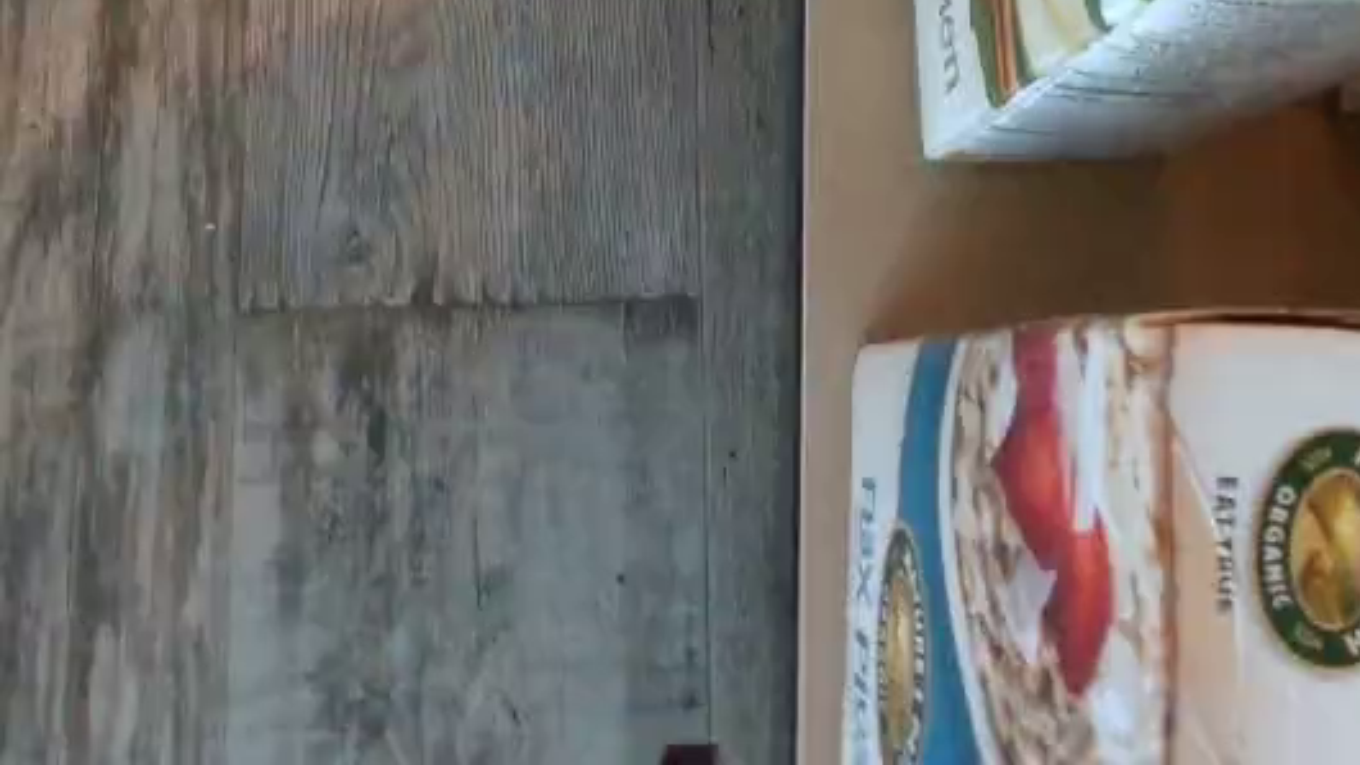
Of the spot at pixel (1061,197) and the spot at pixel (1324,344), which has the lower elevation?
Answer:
spot at pixel (1061,197)
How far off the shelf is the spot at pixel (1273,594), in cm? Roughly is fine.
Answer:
20
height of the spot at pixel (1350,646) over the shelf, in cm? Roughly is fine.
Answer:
20
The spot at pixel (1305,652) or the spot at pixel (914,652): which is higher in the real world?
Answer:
spot at pixel (1305,652)
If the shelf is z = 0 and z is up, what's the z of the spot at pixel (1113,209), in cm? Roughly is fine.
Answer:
0
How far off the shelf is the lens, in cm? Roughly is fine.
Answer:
38
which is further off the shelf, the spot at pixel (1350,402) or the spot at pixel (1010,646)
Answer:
spot at pixel (1350,402)
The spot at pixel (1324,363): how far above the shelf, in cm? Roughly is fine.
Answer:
20
